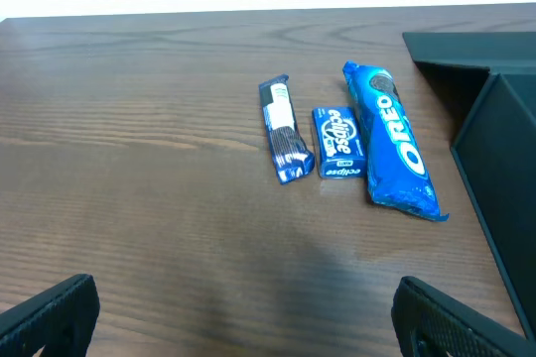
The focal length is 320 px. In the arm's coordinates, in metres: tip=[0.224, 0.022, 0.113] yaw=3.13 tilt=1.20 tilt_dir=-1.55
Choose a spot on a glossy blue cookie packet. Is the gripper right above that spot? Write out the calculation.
Glossy blue cookie packet: pixel (400, 183)
Spot straight below the gripper: below the picture
Error right in the picture ≈ 0.110 m
Error up in the picture ≈ 0.116 m
Picture right, in the arm's axes = (cos(yaw), sin(yaw)) = (cos(3.13), sin(3.13)) = (-1.000, 0.012)
Picture up, in the arm's axes = (-sin(yaw), cos(yaw)) = (-0.012, -1.000)
Move = error right · picture right + error up · picture up = 0.110 · (-1.000, 0.012) + 0.116 · (-0.012, -1.000) = (-0.111, -0.115) m
Goal = tip + move = (0.224, 0.022) + (-0.111, -0.115) = (0.113, -0.093) m
Distance to move = √((-0.111)² + (-0.115)²) = 0.160 m
Lined up (within 0.02 m)? 0.160 ≥ 0.02, so no
